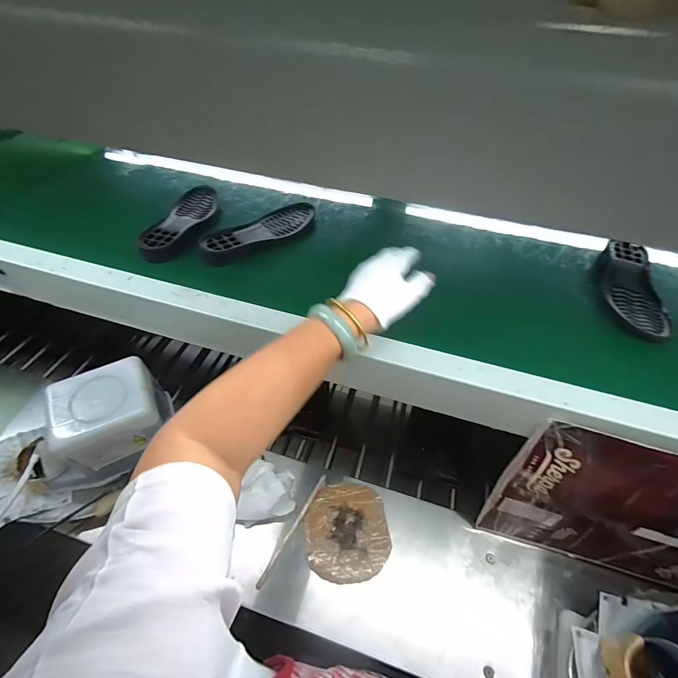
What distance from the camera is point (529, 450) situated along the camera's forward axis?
0.47m

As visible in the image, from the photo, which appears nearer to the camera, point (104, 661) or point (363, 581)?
point (104, 661)

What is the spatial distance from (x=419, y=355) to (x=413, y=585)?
39.9cm

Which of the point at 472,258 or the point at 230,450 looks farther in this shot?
the point at 472,258

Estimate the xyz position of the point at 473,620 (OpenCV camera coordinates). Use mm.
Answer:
(209, 437, 555)

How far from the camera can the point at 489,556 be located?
615 mm

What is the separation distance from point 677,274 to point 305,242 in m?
0.64

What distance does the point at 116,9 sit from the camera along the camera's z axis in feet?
3.50

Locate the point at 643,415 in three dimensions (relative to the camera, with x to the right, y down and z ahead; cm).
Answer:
(35.5, 9.0, 41.6)

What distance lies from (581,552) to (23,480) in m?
0.94

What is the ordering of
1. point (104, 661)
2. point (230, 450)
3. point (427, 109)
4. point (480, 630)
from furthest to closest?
point (427, 109), point (480, 630), point (230, 450), point (104, 661)

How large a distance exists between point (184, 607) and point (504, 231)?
0.74m

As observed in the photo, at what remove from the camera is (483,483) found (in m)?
0.70

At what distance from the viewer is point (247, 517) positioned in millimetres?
622

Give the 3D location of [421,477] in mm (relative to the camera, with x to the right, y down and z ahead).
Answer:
(169, 285, 733)

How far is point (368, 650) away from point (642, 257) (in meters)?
0.76

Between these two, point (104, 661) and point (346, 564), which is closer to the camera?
point (104, 661)

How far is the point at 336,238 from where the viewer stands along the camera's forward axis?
0.65m

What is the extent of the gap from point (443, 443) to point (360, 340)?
0.46 m

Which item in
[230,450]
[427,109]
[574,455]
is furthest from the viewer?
[427,109]

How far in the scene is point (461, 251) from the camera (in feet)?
2.07

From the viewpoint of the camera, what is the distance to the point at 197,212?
67.5 cm

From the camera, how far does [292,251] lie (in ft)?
2.09
